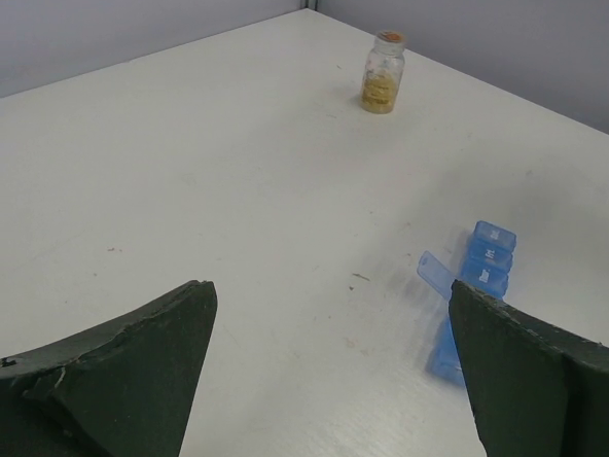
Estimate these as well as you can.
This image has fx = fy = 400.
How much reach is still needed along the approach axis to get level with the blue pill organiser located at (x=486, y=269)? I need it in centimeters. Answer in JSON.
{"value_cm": 12.7}
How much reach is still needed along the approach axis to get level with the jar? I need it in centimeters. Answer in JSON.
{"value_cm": 42.2}
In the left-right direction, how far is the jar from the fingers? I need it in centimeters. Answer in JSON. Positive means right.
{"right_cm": 6.6}
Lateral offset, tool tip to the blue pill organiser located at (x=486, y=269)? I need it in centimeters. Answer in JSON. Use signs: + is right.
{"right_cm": 13.5}
